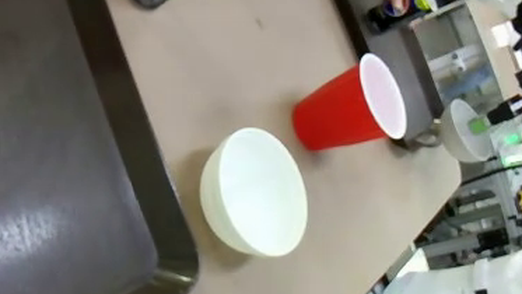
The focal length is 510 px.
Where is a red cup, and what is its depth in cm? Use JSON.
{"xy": [356, 108], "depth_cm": 52.3}
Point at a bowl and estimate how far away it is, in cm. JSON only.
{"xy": [252, 195], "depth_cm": 43.0}
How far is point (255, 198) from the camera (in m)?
0.43
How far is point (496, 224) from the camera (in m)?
2.44
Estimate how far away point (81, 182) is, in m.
0.35
